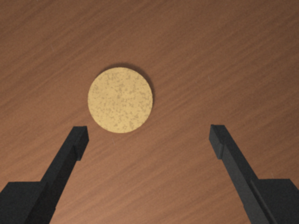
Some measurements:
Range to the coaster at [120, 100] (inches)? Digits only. 11
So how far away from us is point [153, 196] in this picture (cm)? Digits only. 29
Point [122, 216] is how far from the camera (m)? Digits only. 0.30
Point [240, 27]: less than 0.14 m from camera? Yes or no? no
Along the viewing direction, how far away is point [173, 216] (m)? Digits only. 0.29
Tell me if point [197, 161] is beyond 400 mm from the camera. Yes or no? no
